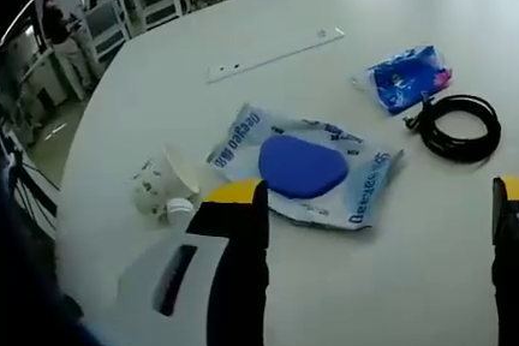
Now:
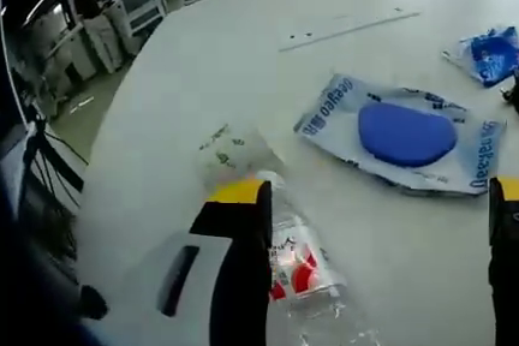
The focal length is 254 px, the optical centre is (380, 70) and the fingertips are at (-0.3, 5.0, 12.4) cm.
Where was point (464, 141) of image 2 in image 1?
[354, 174]
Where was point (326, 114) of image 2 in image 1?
[234, 147]
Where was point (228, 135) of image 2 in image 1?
[151, 167]
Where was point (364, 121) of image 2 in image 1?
[264, 155]
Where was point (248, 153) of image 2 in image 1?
[164, 183]
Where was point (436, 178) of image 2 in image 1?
[319, 211]
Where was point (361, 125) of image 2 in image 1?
[261, 158]
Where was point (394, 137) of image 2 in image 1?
[288, 170]
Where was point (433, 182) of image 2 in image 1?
[315, 214]
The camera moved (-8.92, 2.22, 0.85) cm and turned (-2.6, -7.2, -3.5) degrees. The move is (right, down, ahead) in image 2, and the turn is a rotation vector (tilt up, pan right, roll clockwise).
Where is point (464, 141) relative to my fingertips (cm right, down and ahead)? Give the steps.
Same point in image 1: (354, 174)
Lens distortion: too large to triangulate
Depth ≈ 25.0 cm
Right of the camera ≈ 8.8 cm
Down from the camera ≈ 7.5 cm
Offset = (right, down, depth) - fingertips = (8.8, 7.5, 25.0) - (-0.3, 5.0, 12.4) = (9.1, 2.5, 12.6) cm
Between the fingers? no
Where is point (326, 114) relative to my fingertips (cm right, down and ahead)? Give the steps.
Same point in image 1: (234, 147)
Lens distortion: too large to triangulate
Depth ≈ 28.3 cm
Right of the camera ≈ -6.2 cm
Down from the camera ≈ 5.0 cm
Offset = (right, down, depth) - fingertips = (-6.2, 5.0, 28.3) - (-0.3, 5.0, 12.4) = (-5.9, 0.0, 15.9) cm
Between the fingers? no
